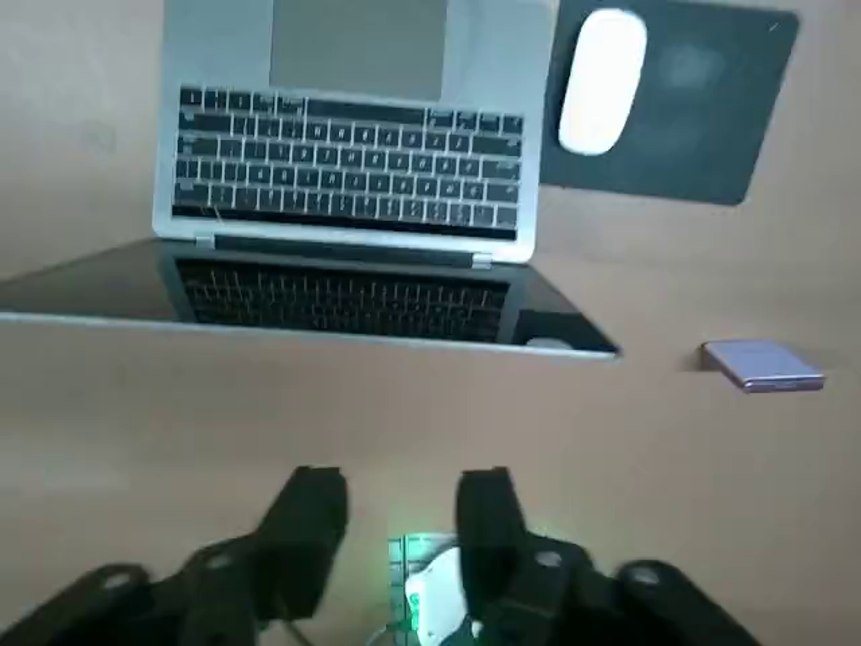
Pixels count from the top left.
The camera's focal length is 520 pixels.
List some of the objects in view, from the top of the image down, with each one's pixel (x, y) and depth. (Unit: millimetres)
1. white computer mouse: [604, 80], 442 mm
2. black mouse pad: [709, 90], 468 mm
3. silver laptop: [401, 124], 423 mm
4. purple smartphone: [754, 365], 518 mm
5. white plastic device: [436, 599], 665 mm

